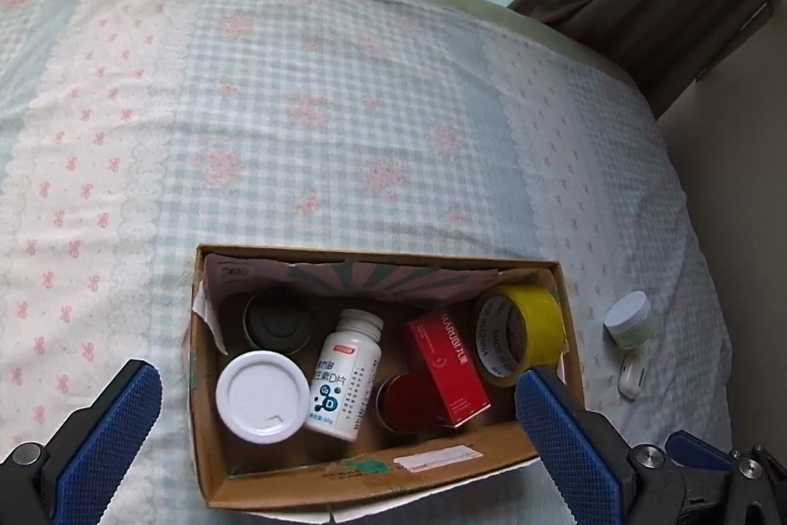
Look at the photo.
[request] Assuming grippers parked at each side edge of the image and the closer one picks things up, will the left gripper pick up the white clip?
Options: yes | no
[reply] no
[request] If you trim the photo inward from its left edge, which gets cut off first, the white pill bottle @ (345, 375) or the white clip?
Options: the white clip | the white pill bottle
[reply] the white pill bottle
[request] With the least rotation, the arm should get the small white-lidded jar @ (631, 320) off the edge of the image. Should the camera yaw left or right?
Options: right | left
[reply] left
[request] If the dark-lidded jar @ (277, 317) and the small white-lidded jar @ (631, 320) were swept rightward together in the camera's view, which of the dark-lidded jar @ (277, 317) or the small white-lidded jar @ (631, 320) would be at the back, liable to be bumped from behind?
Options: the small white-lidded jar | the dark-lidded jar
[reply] the dark-lidded jar
